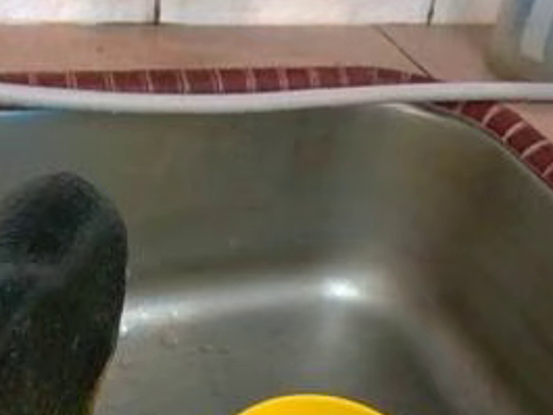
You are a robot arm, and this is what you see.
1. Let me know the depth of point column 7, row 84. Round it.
Its depth is about 42 cm.
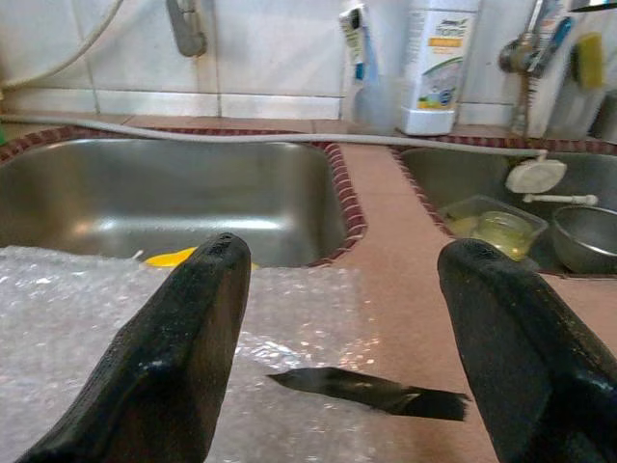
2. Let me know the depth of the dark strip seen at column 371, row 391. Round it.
Its depth is about 19 cm.
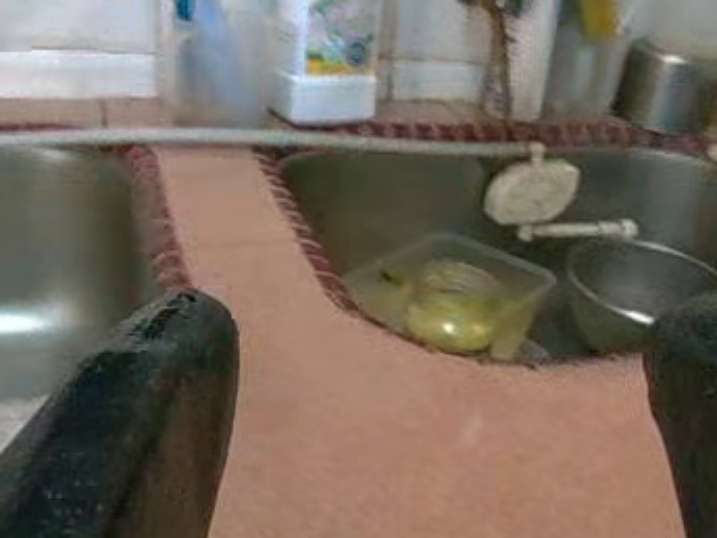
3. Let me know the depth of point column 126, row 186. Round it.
Its depth is about 54 cm.
